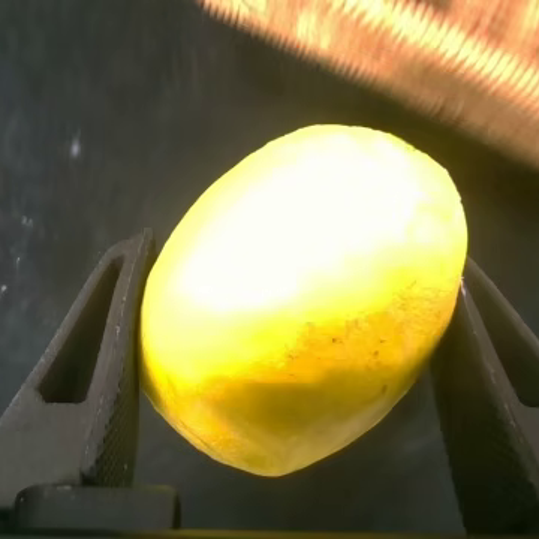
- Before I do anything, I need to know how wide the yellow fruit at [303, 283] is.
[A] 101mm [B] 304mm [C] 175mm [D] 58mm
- [D] 58mm
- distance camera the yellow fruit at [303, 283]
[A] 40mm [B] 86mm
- [B] 86mm
